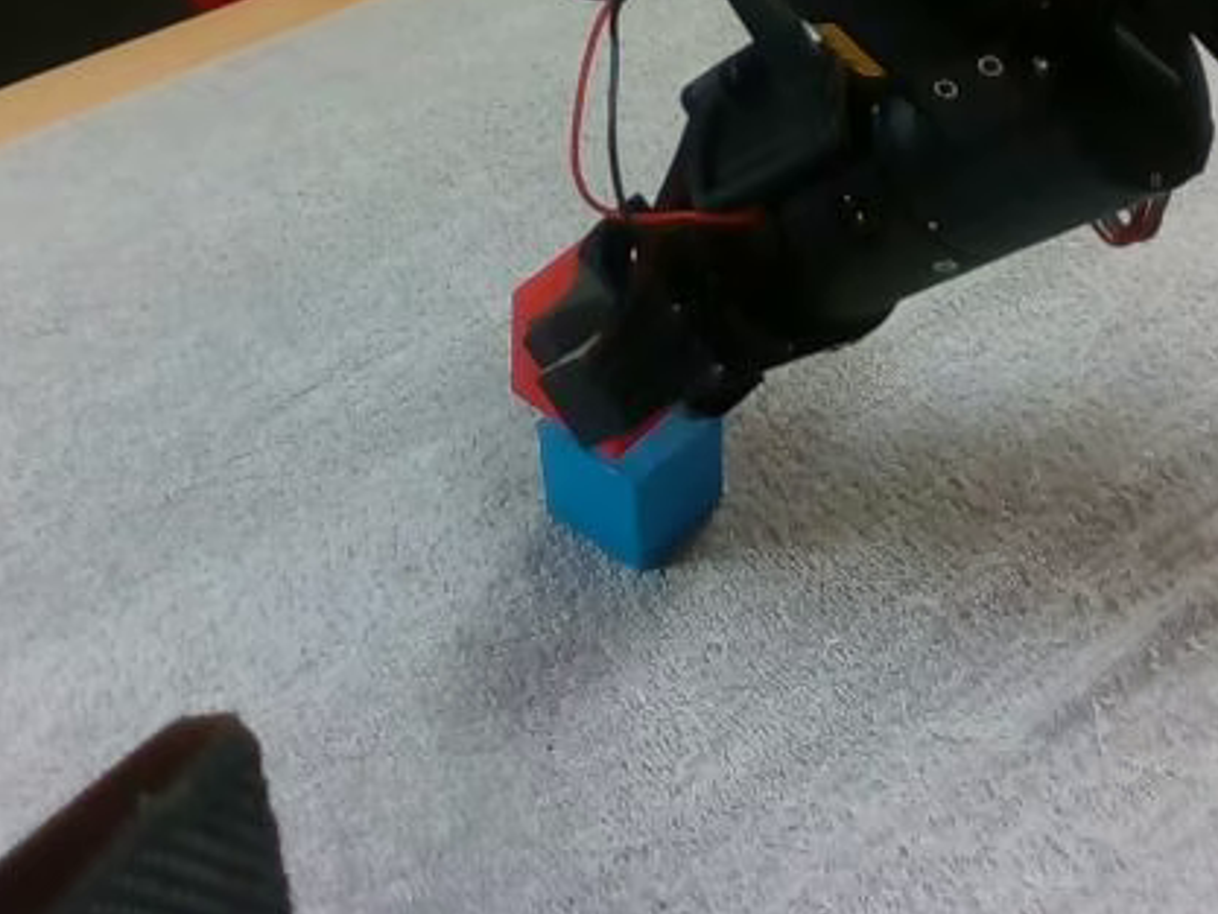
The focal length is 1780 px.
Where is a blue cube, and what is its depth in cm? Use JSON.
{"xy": [638, 503], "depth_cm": 50.0}
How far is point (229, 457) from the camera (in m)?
0.562
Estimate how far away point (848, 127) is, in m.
0.366
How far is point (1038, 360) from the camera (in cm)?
59.2
